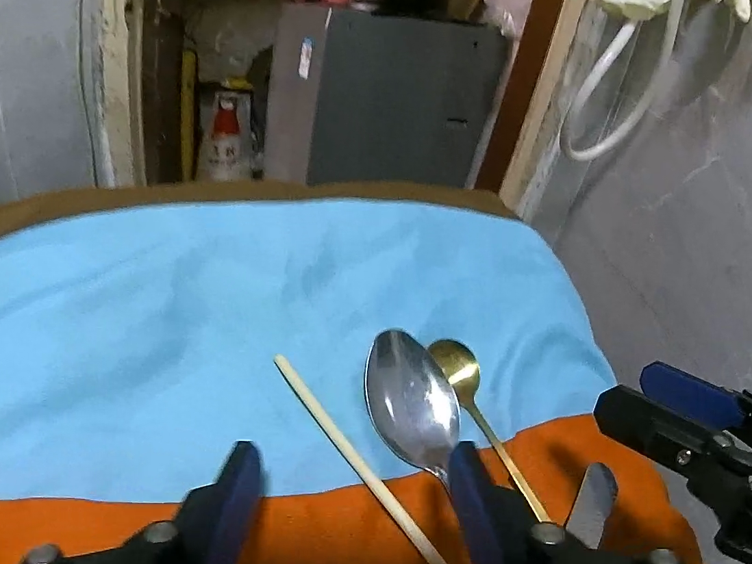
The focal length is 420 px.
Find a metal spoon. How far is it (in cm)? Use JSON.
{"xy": [411, 400], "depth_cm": 15.6}
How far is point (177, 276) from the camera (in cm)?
17.7
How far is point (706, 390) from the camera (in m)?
0.148
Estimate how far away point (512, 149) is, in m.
0.727
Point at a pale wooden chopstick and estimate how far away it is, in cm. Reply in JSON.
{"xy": [403, 520], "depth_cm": 13.6}
